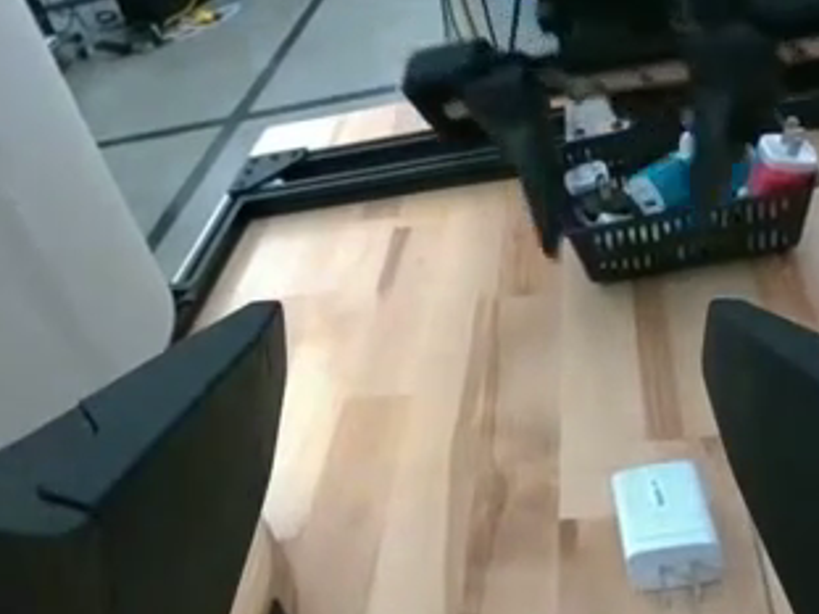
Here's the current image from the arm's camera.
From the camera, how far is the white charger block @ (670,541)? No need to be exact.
About 35 cm from the camera.
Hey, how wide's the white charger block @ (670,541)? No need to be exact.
I'd put it at 4 cm.
